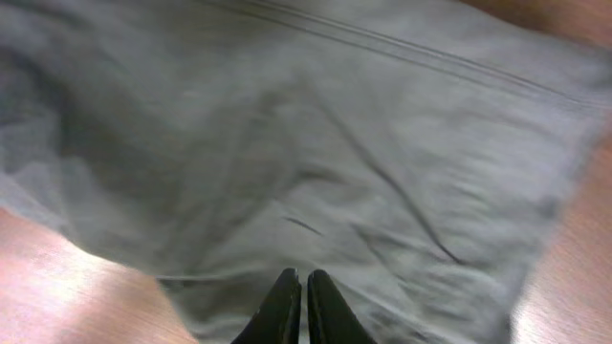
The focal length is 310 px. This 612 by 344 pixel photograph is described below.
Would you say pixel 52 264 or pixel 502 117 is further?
pixel 52 264

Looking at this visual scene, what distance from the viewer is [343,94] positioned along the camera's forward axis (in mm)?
213

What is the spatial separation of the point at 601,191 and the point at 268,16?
24.5 centimetres

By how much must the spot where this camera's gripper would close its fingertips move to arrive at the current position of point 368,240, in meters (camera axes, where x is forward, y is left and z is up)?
(0.119, -0.045, -0.013)

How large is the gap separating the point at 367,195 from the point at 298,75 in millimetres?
96

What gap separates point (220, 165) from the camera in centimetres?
23.3

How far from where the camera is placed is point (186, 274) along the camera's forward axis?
0.774 ft

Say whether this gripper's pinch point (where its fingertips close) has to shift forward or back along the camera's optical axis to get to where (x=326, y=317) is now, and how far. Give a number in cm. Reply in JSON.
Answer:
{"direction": "back", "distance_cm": 3.2}

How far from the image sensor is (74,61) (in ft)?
0.815

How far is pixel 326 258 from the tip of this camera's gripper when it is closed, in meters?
0.128

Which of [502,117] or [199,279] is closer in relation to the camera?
[502,117]

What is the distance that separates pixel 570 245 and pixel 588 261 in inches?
0.59

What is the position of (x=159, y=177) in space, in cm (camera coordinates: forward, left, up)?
(24.5, 11.4, -0.5)

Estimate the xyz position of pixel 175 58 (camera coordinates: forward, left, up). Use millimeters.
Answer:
(230, 95, 84)

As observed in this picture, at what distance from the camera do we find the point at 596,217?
0.196 m

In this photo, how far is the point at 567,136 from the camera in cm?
19.3

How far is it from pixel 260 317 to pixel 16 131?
1.025 ft

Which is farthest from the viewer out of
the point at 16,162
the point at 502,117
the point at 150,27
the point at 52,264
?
the point at 52,264

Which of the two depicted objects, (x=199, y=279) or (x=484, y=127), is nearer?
(x=484, y=127)

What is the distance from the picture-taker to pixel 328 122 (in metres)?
0.217

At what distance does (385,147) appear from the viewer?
211mm

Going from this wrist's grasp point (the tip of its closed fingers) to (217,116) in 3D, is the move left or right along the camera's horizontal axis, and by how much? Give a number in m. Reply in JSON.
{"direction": "left", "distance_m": 0.063}

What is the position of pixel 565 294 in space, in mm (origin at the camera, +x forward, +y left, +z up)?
(207, -177, -84)

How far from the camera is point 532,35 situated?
188 mm

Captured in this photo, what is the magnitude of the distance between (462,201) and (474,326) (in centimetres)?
9.1

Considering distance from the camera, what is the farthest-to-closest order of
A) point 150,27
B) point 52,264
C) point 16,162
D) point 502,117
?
point 52,264 → point 16,162 → point 150,27 → point 502,117
